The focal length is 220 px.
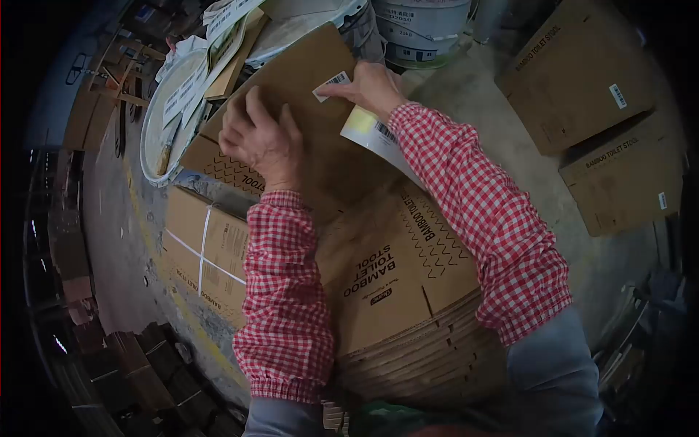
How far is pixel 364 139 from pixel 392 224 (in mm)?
193

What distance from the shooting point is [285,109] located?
27.9 centimetres

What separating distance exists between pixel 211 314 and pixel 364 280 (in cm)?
95.3

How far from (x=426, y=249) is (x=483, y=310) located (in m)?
0.149

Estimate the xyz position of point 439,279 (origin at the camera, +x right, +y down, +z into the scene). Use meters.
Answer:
(0.099, 0.065, 0.249)

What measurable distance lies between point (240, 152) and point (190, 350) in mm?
1356

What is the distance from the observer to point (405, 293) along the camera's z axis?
0.270 metres

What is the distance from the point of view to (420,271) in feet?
0.924

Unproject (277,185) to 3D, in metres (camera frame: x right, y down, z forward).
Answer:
(-0.105, -0.053, 0.282)

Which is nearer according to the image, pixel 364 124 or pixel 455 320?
pixel 455 320

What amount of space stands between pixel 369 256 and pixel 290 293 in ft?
0.619

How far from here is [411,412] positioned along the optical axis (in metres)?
0.211

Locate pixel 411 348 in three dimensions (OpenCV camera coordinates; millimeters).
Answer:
(66, 148, 233)

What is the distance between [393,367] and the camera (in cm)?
23.9

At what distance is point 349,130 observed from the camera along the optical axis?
1.050 feet

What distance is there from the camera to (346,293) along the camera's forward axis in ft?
1.166

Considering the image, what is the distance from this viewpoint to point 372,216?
0.550 metres

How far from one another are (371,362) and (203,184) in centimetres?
101.8

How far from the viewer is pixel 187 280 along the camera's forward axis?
0.582 m
